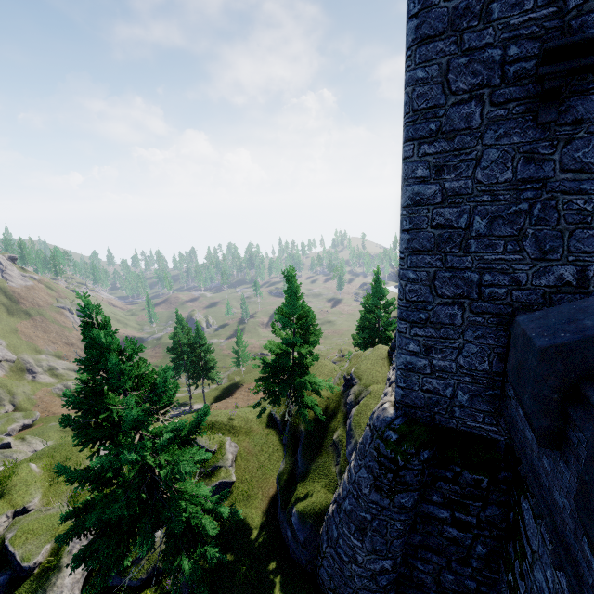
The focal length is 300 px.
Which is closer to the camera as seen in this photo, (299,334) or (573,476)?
(573,476)

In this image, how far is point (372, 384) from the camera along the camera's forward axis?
54.1ft

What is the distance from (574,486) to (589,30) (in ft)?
26.6

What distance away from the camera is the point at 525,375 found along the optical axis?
493 cm

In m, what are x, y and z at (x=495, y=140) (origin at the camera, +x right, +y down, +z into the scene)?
(4.59, -3.62, 6.88)

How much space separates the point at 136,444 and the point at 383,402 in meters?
7.91

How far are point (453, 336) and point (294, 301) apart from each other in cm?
861

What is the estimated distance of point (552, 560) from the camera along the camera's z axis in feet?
18.0

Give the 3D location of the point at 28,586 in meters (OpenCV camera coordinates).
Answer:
(-10.09, 10.86, 11.16)

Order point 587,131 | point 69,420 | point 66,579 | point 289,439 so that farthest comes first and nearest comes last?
point 289,439 → point 66,579 → point 69,420 → point 587,131

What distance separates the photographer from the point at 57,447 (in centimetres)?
1969

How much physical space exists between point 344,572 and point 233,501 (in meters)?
8.15

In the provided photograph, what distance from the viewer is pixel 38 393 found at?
57938 mm

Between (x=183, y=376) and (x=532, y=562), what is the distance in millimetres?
69101

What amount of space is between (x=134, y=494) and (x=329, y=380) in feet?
39.2

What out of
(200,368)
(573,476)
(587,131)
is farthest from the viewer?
(200,368)

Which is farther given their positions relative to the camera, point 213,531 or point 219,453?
point 219,453

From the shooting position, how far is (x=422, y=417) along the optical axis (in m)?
9.48

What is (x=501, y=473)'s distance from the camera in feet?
28.2

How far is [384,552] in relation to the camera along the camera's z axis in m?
9.77

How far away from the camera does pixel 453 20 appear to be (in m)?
6.66

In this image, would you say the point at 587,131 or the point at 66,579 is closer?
the point at 587,131

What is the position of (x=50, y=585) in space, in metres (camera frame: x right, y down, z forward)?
(-9.39, 10.98, 11.31)
